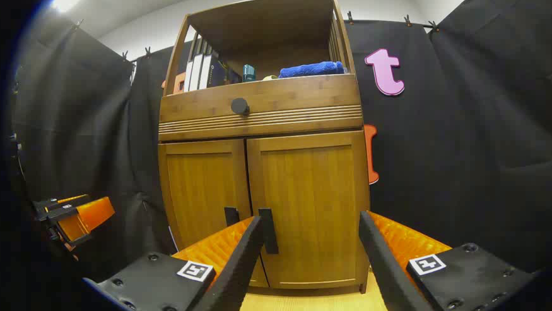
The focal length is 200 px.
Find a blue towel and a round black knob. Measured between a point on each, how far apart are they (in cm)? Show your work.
Blue towel: pixel (327, 67), depth ≈ 53.7 cm
Round black knob: pixel (240, 108), depth ≈ 45.5 cm
Offset in the image plane ≈ 25.5 cm
Depth offset = 53.7 - 45.5 = 8.2 cm
Total distance = √(offset in the image plane² + depth offset²) = √(25.5² + 8.2²) = 26.8 cm
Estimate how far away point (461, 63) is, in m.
0.860
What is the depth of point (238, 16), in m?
0.706
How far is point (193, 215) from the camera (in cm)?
45.5
